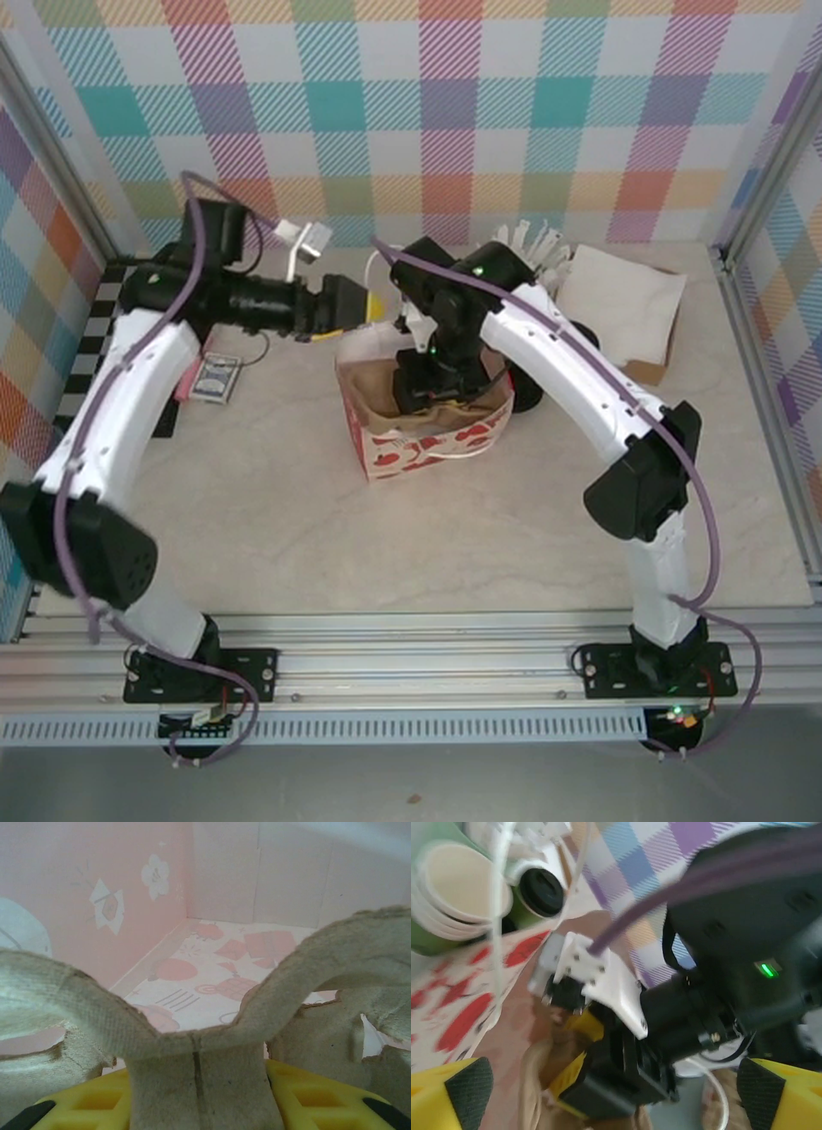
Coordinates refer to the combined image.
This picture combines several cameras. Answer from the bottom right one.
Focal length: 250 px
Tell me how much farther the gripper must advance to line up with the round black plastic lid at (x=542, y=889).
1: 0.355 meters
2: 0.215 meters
1
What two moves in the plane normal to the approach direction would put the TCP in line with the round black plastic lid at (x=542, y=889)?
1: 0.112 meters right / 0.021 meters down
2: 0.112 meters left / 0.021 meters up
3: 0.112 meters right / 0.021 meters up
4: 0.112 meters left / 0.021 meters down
2
